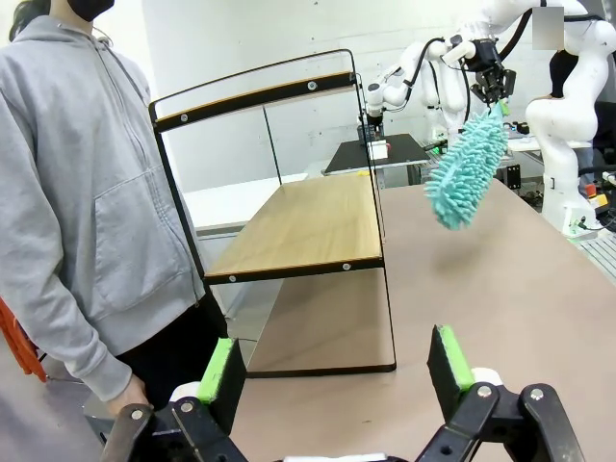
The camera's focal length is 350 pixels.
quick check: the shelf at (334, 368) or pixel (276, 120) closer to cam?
the shelf at (334, 368)
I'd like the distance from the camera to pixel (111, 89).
51.9 cm
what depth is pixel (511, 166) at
179.3 cm
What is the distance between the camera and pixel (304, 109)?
341.4 cm
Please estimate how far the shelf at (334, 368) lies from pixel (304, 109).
333.5 cm
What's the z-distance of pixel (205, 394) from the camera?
10.4 cm
